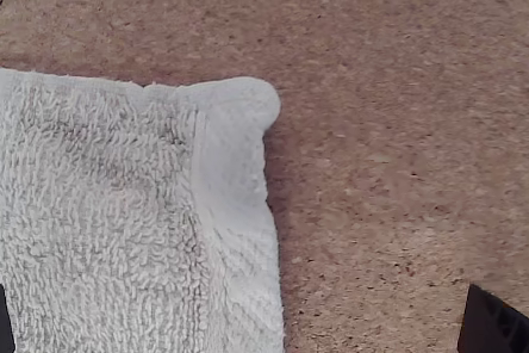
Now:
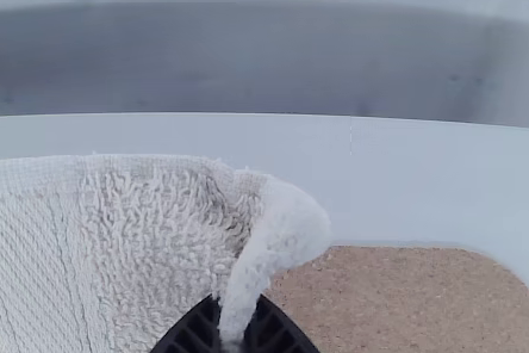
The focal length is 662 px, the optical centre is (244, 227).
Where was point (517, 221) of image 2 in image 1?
out of view
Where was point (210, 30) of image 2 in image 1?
out of view
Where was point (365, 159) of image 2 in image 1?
out of view
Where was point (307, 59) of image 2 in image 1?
out of view
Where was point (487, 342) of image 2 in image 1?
out of view
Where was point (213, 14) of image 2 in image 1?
out of view
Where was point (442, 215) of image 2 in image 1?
out of view
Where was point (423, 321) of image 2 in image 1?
out of view
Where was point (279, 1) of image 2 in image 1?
out of view
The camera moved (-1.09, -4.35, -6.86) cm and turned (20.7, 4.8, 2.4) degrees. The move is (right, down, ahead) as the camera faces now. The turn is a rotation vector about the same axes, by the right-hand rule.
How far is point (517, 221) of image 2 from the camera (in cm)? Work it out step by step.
In image 1: out of view, so can't triangulate
Estimated depth: about 23.5 cm
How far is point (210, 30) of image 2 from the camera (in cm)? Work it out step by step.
In image 1: out of view, so can't triangulate
Estimated depth: about 52.7 cm
